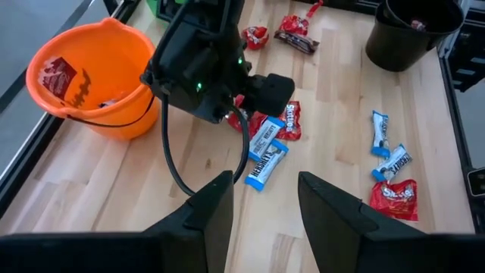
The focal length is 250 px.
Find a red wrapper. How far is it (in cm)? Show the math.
Pixel: (392, 197)
Opposite edges: (370, 200), (417, 200)
Size in pixels = 417 − 370 = 47 px
True size ≈ 7.3 cm
Depth = focal length × true size ÷ size in pixels = 250 × 7.3 ÷ 47 = 38.8 cm
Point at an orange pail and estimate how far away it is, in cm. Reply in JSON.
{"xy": [86, 67], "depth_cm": 39.9}
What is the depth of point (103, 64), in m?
0.411
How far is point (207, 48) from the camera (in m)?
0.249
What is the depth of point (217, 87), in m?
0.303
